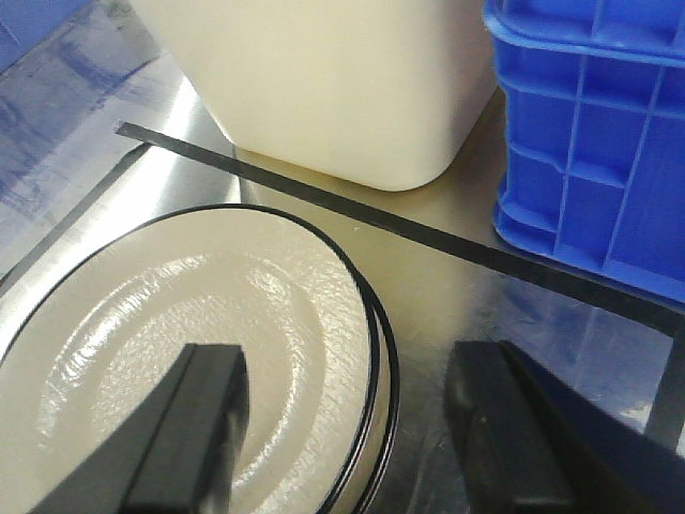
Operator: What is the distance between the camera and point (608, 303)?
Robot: 0.295 m from the camera.
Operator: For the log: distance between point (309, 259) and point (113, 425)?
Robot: It's about 0.140 m.
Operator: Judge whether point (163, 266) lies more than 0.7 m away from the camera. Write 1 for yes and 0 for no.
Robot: 0
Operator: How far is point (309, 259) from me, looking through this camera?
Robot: 0.292 m or so.
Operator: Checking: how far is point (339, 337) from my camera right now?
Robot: It's 0.279 m away.
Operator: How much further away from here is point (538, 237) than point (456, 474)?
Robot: 0.052 m behind.
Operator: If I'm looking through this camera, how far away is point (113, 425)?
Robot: 0.291 m from the camera.
